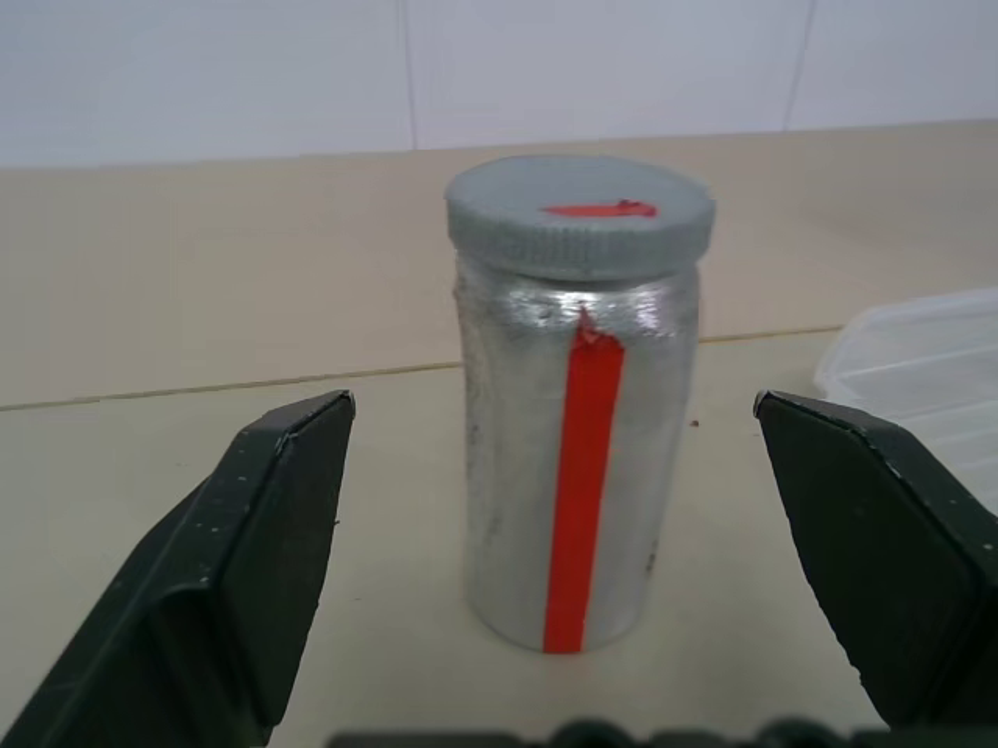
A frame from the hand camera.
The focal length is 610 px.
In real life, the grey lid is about 4.9 cm long.
